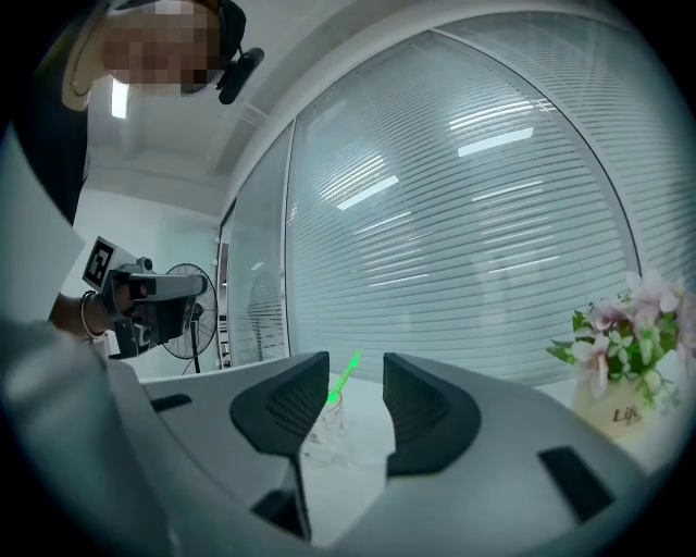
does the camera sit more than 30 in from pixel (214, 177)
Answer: Yes.
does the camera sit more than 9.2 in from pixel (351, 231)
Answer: Yes.
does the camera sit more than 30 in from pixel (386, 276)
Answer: No.
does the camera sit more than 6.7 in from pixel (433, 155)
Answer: Yes.
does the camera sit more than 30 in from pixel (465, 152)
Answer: No.
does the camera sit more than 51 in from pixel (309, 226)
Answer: No.
